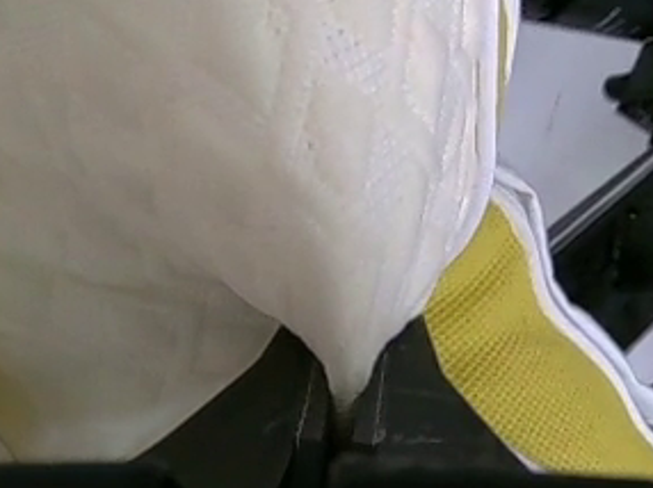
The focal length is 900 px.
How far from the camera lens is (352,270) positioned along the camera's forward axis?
10.7 centimetres

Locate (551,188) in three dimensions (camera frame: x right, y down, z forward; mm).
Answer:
(154, -38, 598)

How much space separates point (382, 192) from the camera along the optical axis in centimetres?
10.9

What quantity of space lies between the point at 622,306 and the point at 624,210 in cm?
7.0

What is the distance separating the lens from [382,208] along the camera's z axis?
0.11 meters

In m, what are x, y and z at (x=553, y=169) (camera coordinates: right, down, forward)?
(0.155, -0.051, 0.597)

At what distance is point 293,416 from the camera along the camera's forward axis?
0.300 ft

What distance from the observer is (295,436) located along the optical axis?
8.6 cm

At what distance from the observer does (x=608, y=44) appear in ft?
1.99

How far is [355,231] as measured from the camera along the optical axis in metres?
0.11

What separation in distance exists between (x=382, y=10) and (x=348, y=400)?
4.8 centimetres

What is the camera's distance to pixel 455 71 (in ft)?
0.38

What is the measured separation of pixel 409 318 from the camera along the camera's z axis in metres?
0.11

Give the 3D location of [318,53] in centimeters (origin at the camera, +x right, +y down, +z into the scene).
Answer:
(-0.1, -2.3, 10.9)
